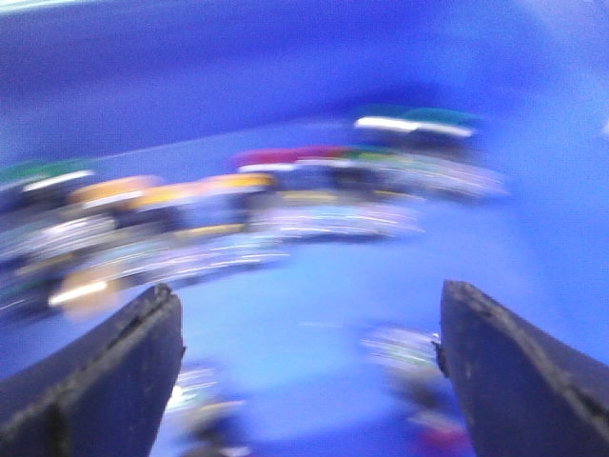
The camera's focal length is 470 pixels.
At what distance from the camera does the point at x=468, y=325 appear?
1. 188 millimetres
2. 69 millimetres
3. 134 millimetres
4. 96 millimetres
4
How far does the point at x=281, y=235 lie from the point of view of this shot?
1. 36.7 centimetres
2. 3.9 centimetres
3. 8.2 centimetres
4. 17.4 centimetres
1
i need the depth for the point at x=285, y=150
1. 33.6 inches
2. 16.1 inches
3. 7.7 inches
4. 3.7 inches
2
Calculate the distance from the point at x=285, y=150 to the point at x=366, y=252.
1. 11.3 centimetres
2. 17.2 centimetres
1
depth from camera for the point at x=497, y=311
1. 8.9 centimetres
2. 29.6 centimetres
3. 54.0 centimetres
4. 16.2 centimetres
1
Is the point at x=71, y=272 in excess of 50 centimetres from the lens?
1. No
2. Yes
1
